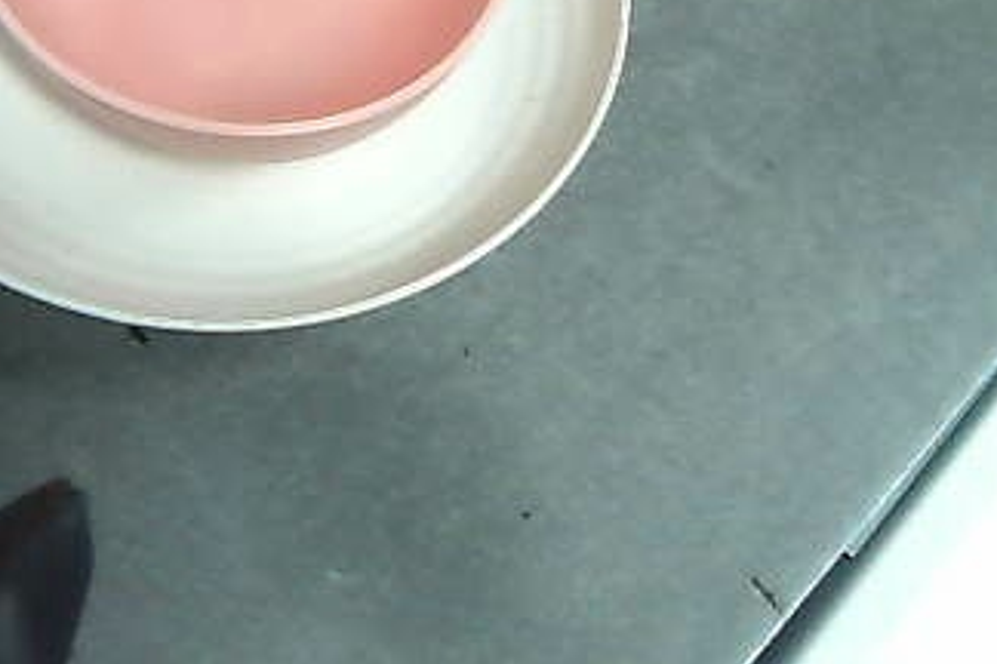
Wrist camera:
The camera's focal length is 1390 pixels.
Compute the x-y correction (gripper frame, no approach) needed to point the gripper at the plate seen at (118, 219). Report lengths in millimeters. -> Left by 116 mm, down by 53 mm.
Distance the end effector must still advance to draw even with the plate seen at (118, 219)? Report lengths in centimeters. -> 19.7 cm.
